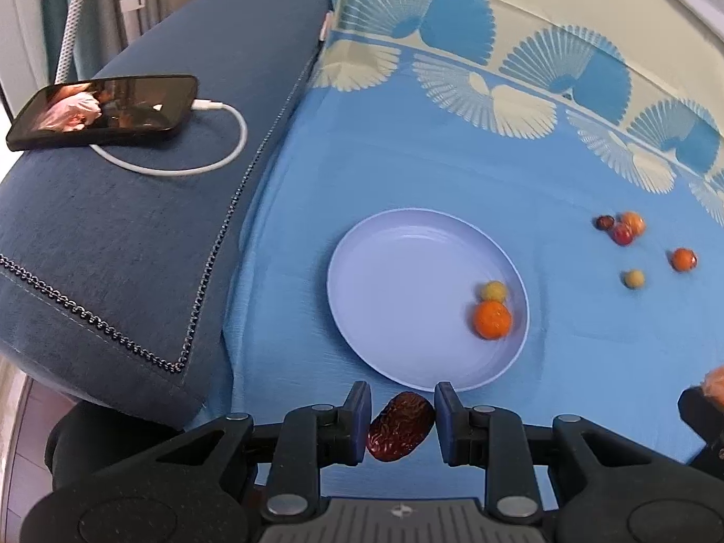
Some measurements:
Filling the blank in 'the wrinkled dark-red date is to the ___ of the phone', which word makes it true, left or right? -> Right.
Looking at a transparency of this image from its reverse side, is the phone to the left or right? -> Right.
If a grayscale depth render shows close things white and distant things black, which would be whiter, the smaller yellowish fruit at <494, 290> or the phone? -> The phone.
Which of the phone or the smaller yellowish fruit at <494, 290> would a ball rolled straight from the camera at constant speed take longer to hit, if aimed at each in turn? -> The smaller yellowish fruit.
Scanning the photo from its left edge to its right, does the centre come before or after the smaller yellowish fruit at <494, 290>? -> Before.
